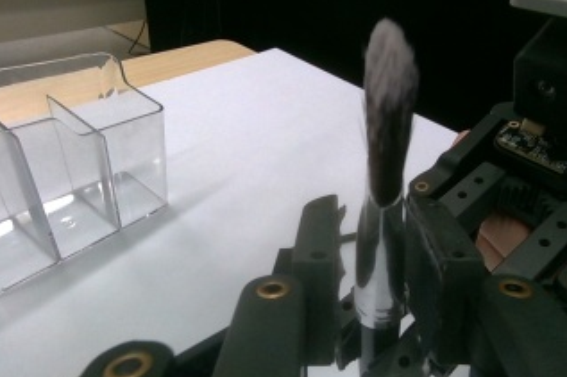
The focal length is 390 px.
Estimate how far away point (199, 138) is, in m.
0.378
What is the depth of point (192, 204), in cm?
30.9
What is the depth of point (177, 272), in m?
0.260
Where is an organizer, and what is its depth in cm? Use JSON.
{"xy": [61, 147], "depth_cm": 20.4}
